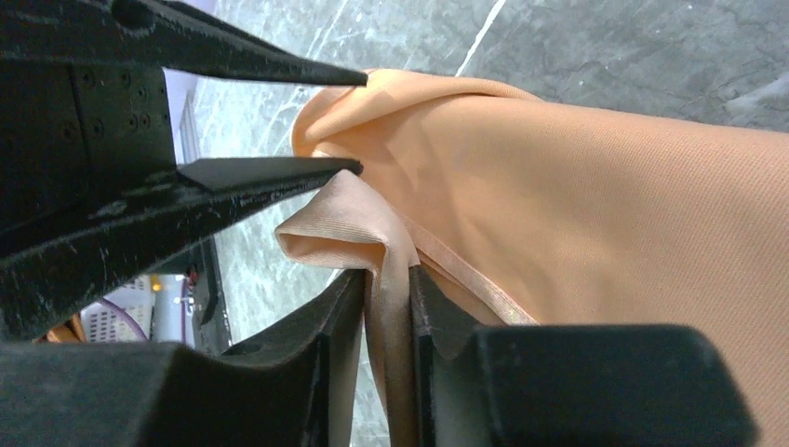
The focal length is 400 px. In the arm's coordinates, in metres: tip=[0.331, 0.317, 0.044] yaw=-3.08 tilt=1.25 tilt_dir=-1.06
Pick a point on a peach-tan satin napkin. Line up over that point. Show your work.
Peach-tan satin napkin: pixel (579, 214)
Spot straight below the gripper: (386, 272)
Offset right in the picture ≈ 0.065 m
Offset up in the picture ≈ 0.015 m
Picture right, in the arm's axes = (cos(yaw), sin(yaw)) = (cos(-3.08), sin(-3.08)) = (-0.998, -0.062)
Picture up, in the arm's axes = (-sin(yaw), cos(yaw)) = (0.062, -0.998)
Move = offset right × picture right + offset up × picture up = 0.065 × (-0.998, -0.062) + 0.015 × (0.062, -0.998) = (-0.064, -0.019) m
Goal = tip + move = (0.331, 0.317) + (-0.064, -0.019) = (0.267, 0.298) m
Distance to move = √((-0.064)² + (-0.019)²) = 0.067 m
Already lined up (within 0.02 m)? 0.067 ≥ 0.02, so no
